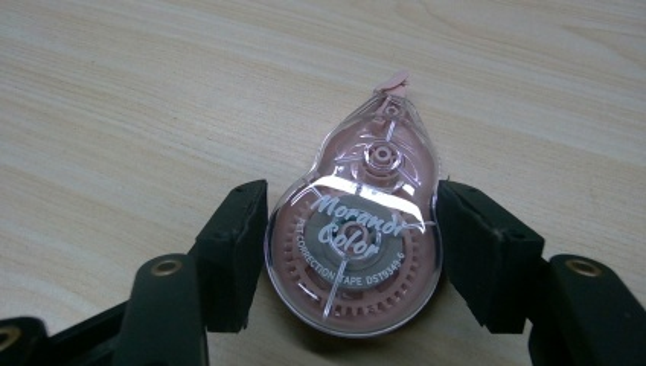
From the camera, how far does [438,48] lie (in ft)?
0.496

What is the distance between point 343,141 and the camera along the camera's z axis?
0.101 m

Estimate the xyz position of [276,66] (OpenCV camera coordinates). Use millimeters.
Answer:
(-20, -52, 147)

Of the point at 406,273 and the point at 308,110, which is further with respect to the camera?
the point at 308,110

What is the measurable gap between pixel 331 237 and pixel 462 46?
119 millimetres

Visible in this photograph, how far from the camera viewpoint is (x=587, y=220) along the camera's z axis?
0.373 ft

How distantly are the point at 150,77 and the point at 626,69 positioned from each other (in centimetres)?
21.0

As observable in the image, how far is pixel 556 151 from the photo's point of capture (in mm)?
126

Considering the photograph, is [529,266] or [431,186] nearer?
[529,266]

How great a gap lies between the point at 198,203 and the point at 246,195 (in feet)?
0.133

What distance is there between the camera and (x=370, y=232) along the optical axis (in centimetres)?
8.4

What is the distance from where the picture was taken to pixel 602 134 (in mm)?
129

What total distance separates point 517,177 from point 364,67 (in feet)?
0.250

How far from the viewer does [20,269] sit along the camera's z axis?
0.108 metres

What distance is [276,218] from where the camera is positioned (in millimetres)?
92

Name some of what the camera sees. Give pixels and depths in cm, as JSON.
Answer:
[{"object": "pink correction tape dispenser", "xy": [358, 229], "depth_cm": 8.5}]

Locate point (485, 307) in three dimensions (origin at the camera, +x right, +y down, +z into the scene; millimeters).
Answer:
(35, 27, 70)

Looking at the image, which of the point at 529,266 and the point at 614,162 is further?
the point at 614,162
